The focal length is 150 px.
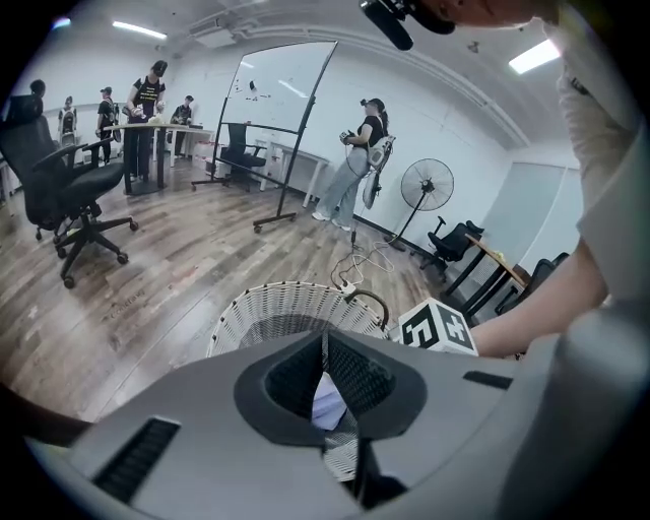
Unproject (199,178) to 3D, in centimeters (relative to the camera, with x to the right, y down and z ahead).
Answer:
(-191.1, -122.6, 182.4)

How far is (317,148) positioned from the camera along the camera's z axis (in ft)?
7.571

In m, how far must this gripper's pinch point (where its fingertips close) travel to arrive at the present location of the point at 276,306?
0.323

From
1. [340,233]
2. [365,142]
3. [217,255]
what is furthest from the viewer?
[340,233]

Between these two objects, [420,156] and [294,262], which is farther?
[420,156]

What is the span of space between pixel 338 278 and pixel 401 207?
2121 mm

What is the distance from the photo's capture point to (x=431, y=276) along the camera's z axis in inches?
76.16

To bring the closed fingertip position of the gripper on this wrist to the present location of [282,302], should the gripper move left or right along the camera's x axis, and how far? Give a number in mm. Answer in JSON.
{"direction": "left", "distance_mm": 117}

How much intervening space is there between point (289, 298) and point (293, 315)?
0.085 meters

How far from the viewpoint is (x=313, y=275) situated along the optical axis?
1.047 metres

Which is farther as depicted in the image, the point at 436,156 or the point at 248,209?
the point at 436,156

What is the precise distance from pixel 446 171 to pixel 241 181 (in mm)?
3198

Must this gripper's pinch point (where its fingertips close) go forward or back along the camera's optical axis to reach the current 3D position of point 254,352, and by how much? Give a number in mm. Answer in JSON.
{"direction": "back", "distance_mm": 39}

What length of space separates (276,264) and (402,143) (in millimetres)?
2679

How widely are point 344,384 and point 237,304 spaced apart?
27.3 cm

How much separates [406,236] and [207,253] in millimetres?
2985

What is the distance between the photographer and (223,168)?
2008 millimetres

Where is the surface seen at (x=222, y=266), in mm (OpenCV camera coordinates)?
(-589, 52, 803)

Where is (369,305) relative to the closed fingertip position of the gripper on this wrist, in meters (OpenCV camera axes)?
(0.314, 0.285, 0.932)

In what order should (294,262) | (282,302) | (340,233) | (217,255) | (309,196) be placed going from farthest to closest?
(309,196), (340,233), (294,262), (217,255), (282,302)

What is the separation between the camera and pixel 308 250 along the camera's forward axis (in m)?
1.281

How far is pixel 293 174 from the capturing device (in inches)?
103.08

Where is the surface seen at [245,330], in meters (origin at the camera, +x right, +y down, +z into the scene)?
(-0.194, 0.181, 0.335)

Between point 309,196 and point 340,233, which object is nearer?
point 340,233

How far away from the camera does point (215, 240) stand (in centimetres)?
95.0

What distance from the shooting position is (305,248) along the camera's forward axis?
1.291m

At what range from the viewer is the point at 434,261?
6.865 feet
